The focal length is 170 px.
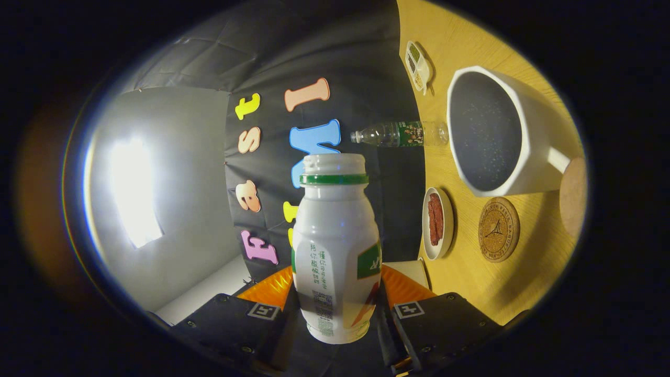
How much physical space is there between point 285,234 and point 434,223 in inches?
32.53

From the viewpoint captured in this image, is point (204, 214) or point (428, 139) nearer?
point (428, 139)

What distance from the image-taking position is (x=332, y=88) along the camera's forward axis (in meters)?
0.744

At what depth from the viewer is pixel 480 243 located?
14.8 cm

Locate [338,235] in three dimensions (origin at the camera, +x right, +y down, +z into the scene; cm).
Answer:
(-0.1, 2.1, 7.8)

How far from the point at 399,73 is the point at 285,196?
0.983 m

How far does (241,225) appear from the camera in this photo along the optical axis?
1.076 metres

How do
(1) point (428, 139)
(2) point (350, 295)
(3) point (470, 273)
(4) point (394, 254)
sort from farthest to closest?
1. (4) point (394, 254)
2. (1) point (428, 139)
3. (3) point (470, 273)
4. (2) point (350, 295)

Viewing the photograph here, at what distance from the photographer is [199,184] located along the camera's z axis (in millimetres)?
1161

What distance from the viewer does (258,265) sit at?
1.062 metres

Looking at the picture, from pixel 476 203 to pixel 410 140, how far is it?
0.180 meters

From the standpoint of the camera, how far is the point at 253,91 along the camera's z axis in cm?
87.5

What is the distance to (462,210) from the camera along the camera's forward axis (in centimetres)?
22.3

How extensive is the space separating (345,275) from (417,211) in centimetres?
67.4

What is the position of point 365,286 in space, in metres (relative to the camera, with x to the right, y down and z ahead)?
(0.014, 0.059, 0.084)

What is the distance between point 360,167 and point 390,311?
8.5cm

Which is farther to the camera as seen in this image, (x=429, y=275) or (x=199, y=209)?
(x=199, y=209)

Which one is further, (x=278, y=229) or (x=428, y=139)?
(x=278, y=229)

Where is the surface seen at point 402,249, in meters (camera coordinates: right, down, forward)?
(0.283, 0.282, 0.710)

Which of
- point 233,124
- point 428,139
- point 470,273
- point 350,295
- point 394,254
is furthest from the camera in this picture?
point 233,124

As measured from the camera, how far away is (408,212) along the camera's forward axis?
0.683 metres

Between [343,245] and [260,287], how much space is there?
2.57 inches

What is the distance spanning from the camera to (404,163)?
0.662 metres
